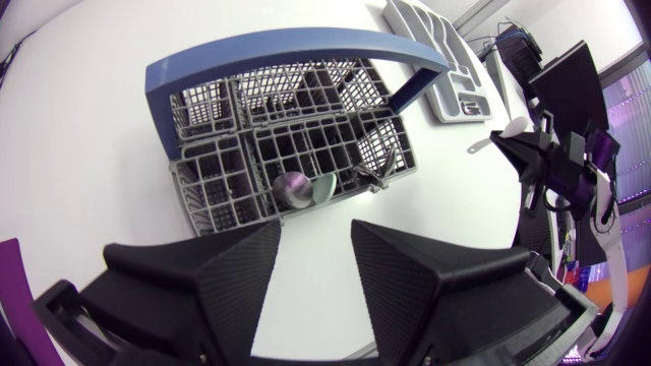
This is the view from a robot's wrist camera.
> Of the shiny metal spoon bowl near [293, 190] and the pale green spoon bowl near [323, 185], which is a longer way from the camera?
Looks like the pale green spoon bowl.
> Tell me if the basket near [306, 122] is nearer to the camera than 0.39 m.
yes
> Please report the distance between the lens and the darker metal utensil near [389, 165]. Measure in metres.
Around 0.191 m.
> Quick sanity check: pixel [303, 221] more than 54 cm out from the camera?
no
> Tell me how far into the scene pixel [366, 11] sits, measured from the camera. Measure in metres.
Close to 0.481 m.
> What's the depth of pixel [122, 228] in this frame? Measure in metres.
Maybe 0.208 m.
